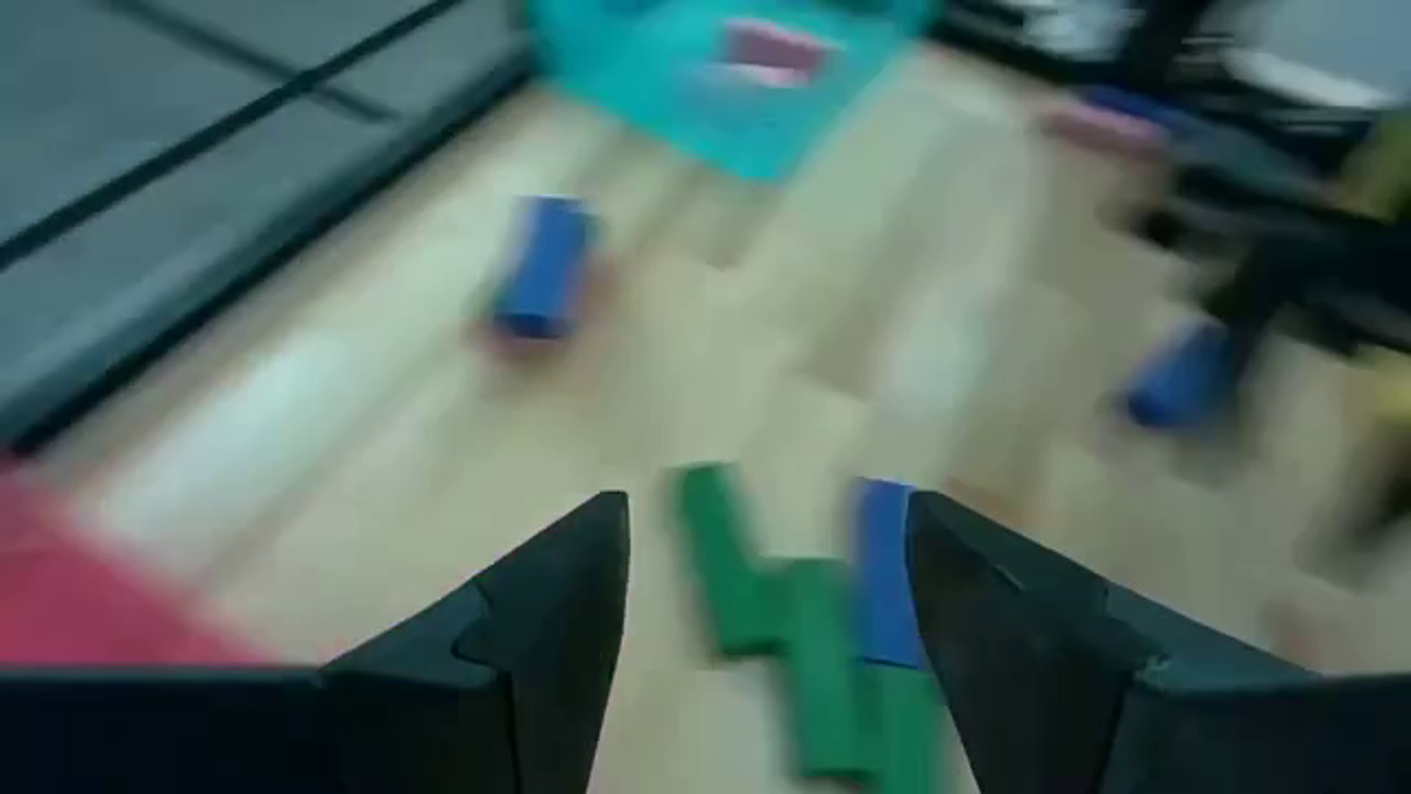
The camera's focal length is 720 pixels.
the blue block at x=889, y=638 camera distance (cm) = 25.4
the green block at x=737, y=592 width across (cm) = 2.2
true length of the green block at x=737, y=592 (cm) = 7.3
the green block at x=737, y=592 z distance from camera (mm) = 259
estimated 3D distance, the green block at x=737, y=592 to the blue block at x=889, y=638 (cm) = 5.6
